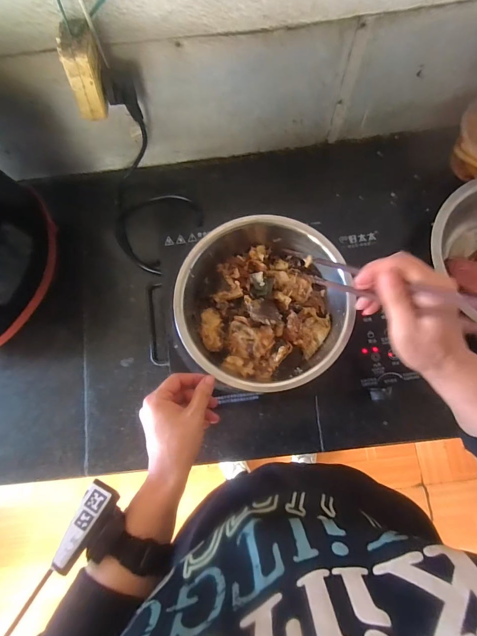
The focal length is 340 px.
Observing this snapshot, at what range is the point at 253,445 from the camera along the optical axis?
52.8 cm

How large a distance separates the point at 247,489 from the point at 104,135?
1.905 ft

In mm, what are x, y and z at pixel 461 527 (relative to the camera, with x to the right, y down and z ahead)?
(721, 676, 1097)

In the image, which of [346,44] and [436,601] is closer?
[436,601]

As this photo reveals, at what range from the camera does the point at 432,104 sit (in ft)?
1.808

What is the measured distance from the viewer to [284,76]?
46.9 cm

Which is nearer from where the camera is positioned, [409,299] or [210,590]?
[210,590]

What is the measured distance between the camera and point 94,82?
0.399 meters

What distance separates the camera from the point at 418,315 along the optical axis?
0.280 metres

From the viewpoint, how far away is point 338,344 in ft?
1.336

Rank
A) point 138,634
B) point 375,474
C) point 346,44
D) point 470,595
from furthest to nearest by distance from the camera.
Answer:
point 375,474 → point 346,44 → point 138,634 → point 470,595

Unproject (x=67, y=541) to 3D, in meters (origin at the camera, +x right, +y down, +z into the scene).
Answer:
(-0.144, 0.188, 0.289)

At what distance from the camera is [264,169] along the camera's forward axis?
0.616 metres

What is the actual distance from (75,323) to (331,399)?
0.444 meters

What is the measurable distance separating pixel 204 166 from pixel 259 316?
34.8 cm

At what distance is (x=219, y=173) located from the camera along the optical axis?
61.5 centimetres

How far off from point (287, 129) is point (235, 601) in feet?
2.043

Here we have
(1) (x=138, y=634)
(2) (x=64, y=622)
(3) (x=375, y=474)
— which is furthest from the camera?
(3) (x=375, y=474)

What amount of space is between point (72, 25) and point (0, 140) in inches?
10.95

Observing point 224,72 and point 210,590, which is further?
point 224,72

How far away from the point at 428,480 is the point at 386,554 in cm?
116.2

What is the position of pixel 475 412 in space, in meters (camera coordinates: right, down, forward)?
(0.205, 0.082, 0.291)

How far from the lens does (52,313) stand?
0.577 metres
